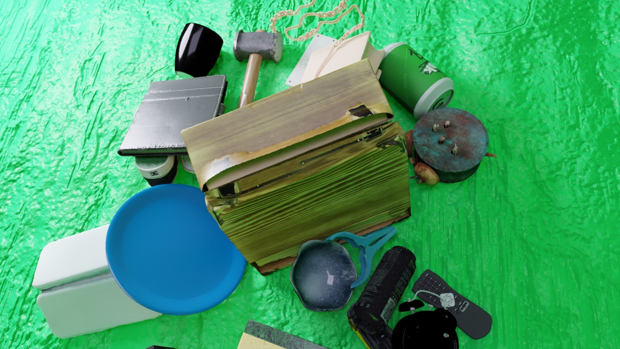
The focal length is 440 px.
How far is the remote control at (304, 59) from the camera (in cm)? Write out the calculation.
Edges: (327, 36), (286, 84)
Real size across the view ≈ 12.8 cm
Apparent size = √((327 - 286)² + (84 - 36)²) = 63 px
Distance from the camera = focal length × real size / apparent size = 440 × 12.8 / 63 = 89.4 cm
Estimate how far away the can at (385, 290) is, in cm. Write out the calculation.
Edges: (406, 247), (354, 329)
Real size across the view ≈ 14.4 cm
Apparent size = √((406 - 354)² + (329 - 247)²) = 97 px
Distance from the camera = focal length × real size / apparent size = 440 × 14.4 / 97 = 65.3 cm
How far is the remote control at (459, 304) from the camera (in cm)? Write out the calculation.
Edges: (418, 278), (489, 332)
Real size across the view ≈ 13.6 cm
Apparent size = √((489 - 418)² + (332 - 278)²) = 89 px
Distance from the camera = focal length × real size / apparent size = 440 × 13.6 / 89 = 67.2 cm
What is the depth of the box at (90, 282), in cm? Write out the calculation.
Edges: (41, 250), (161, 314)
Real size across the view ≈ 22.5 cm
Apparent size = √((161 - 41)² + (314 - 250)²) = 136 px
Distance from the camera = focal length × real size / apparent size = 440 × 22.5 / 136 = 72.8 cm
